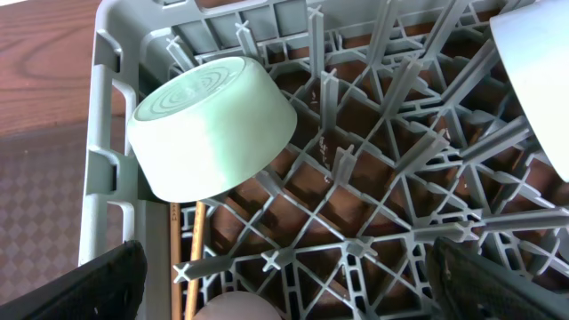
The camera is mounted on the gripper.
I'm teleoperating. How do I nudge the gripper in its own frame to get to the rack at <102, 133>?
=> That's 0.121 m to the left, 0.006 m up and 0.110 m forward.
Could you tell me how far to the left or right the mint-green bowl at <209, 125> is from the fingers?
=> Best guess: 0.041 m to the left.
Suppose you drive the end effector forward by 0.1 m. Would you still come up short of the mint-green bowl at <209, 125>?
=> No
